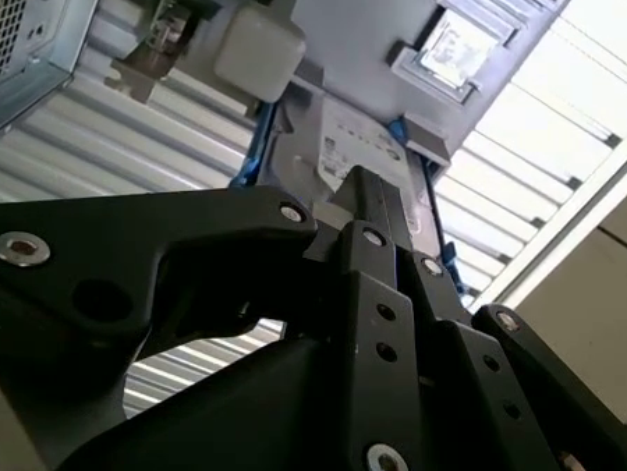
Prompt: Compared with point <517, 383>, is point <17, 130> farther from the camera? True or false?
Response: true

Prompt: What's the distance from my viewpoint to point <386, 56> (inches)?
Response: From the lens, point <386, 56> is about 13.3 inches away.

Prompt: Please tell me whether point <280, 369> or point <379, 215> is farther from the camera.
Response: Depth comparison of point <280, 369> and point <379, 215>: the farther is point <379, 215>.

Prompt: Find the real distance, not the image one, between point <379, 215> and point <280, 369>. Give it in inches.
Response: Between point <379, 215> and point <280, 369>, the distance is 2.6 inches.

Prompt: What's the z-distance of point <57, 141> from the camera (inches)?
Response: Point <57, 141> sits 15.2 inches from the camera.

Prompt: Where along the depth axis is point <506, 68>, counting from the camera (inches)?
Response: In camera coordinates, point <506, 68> has a depth of 13.2 inches.

